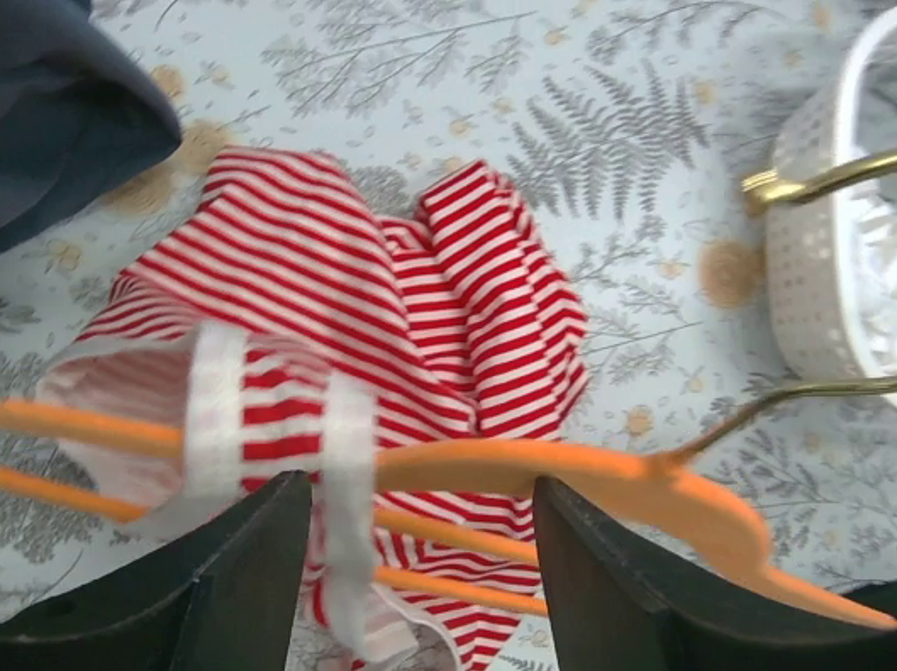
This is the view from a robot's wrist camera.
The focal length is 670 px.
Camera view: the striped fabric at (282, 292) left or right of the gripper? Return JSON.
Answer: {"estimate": "left"}
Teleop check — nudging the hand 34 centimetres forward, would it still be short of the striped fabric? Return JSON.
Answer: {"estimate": false}
